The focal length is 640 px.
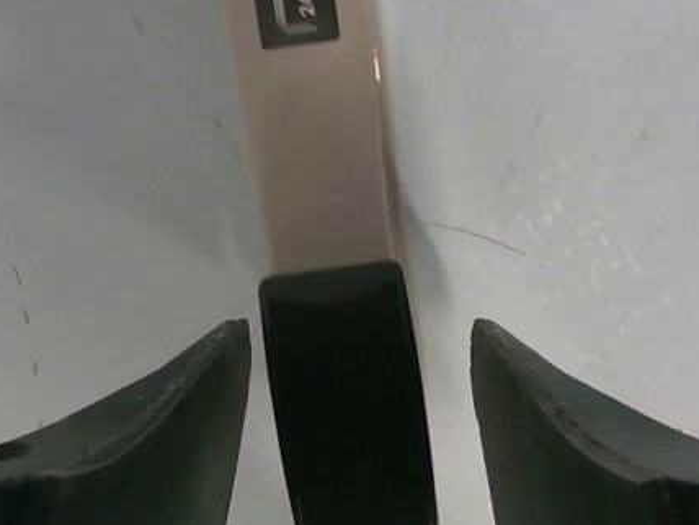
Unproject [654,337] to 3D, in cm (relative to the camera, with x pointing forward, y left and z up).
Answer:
(17.4, -8.4, -2.0)

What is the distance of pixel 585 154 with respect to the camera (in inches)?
6.22

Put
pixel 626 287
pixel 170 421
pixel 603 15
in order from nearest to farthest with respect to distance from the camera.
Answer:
pixel 170 421, pixel 603 15, pixel 626 287

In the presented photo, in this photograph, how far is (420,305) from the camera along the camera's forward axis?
17.0 cm

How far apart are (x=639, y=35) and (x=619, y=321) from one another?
7.4 centimetres

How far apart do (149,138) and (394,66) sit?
0.061 metres

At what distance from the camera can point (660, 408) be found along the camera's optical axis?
0.181 metres

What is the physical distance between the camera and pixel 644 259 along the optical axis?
0.167 m

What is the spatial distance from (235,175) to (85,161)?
0.037 meters

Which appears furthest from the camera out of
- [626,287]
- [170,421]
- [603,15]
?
[626,287]

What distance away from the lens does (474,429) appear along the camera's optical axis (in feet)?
0.599

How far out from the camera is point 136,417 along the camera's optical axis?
0.295ft

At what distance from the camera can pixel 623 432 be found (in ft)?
0.269

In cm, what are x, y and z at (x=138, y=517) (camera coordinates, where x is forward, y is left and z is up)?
(7.8, 2.6, -3.1)

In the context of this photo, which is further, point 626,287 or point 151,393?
point 626,287

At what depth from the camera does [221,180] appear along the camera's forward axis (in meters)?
0.159

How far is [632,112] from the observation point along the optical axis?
15.4 cm

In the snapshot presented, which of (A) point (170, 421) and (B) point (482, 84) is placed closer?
(A) point (170, 421)

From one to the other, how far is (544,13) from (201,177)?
90 mm

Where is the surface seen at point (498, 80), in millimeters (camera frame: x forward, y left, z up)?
(152, -35, 43)

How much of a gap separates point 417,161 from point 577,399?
0.080 metres

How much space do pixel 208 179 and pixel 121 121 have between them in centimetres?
2.4
